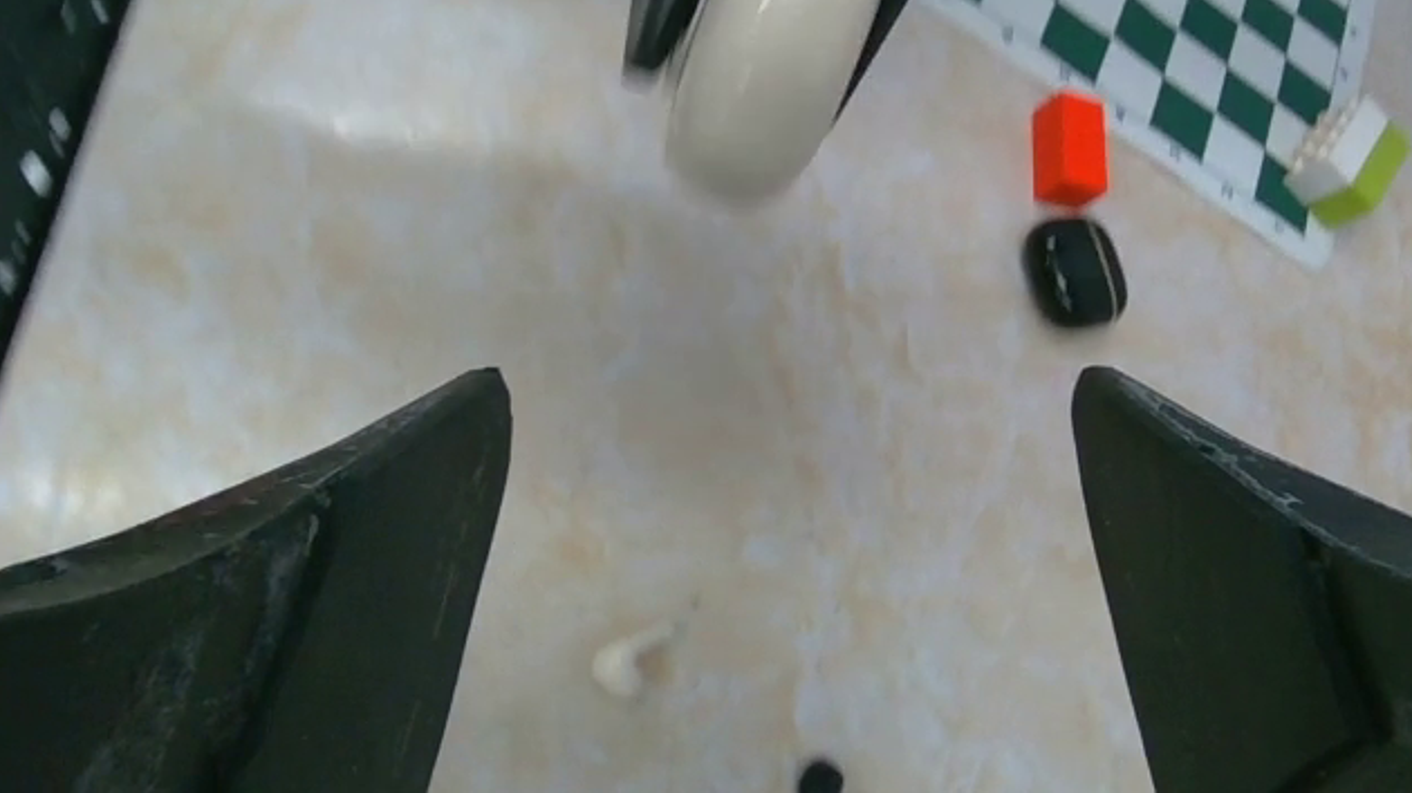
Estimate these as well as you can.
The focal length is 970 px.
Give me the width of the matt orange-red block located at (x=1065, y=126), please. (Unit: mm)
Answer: roughly 33 mm
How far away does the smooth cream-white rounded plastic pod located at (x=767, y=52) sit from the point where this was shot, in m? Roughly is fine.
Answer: roughly 0.14 m
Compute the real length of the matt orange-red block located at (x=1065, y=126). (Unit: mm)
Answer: roughly 55 mm
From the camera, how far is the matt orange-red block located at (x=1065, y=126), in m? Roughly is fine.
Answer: roughly 0.46 m
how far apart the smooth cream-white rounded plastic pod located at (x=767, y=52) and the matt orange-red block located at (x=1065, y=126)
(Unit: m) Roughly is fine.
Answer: roughly 0.35 m
